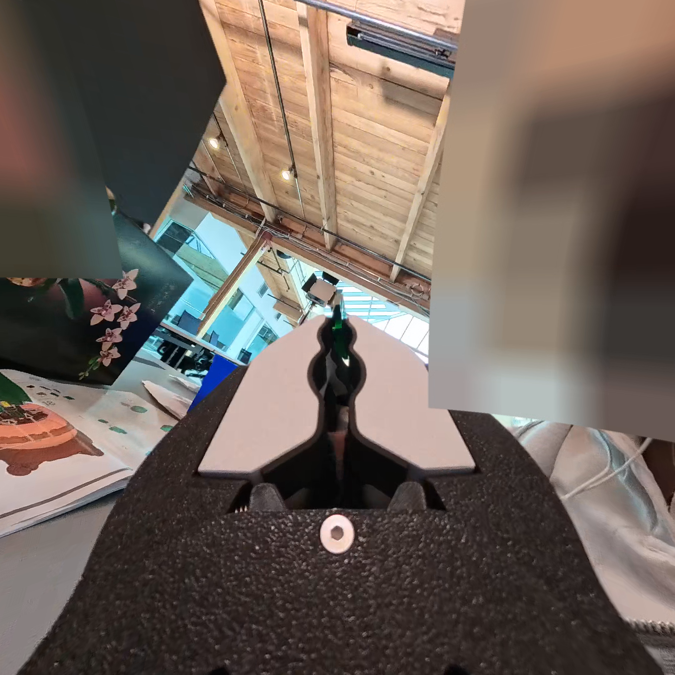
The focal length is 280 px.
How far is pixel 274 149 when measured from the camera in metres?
3.912

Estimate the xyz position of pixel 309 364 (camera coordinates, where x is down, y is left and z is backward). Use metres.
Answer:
(0.009, 0.009, -0.095)

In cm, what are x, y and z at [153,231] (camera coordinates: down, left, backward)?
(-18.1, 31.4, -48.3)

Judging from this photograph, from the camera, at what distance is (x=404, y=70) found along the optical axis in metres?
2.325

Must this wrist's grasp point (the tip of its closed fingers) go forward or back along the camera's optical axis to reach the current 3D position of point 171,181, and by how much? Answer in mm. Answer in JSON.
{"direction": "forward", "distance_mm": 345}

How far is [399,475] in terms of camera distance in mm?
66

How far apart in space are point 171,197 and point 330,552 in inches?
23.81

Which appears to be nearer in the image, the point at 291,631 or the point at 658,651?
the point at 291,631

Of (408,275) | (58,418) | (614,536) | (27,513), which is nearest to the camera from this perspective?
(27,513)

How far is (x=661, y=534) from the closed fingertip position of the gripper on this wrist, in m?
0.208

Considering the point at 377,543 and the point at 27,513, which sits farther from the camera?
the point at 27,513

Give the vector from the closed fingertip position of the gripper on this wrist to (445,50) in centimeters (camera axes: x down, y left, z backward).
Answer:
(-178.9, -67.5, -163.1)

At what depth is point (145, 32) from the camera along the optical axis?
0.389 m

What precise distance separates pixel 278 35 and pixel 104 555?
381.2 centimetres

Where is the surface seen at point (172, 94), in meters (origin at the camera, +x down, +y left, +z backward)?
(-0.389, 0.264, -0.454)

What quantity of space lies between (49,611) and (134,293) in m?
0.324

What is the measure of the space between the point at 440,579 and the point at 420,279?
5.052 meters

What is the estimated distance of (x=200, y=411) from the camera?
0.079m

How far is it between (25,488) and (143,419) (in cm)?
20.6

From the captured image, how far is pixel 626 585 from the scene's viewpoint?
5.96 inches

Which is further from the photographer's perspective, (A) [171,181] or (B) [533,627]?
(A) [171,181]

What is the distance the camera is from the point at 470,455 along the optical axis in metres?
0.066

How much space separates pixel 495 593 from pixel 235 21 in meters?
4.122

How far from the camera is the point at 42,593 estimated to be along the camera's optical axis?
116mm

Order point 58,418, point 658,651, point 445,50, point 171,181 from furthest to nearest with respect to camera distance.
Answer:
point 445,50, point 171,181, point 58,418, point 658,651

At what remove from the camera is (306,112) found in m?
3.141

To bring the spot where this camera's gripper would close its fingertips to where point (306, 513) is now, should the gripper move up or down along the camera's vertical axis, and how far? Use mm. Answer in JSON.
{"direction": "down", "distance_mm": 42}
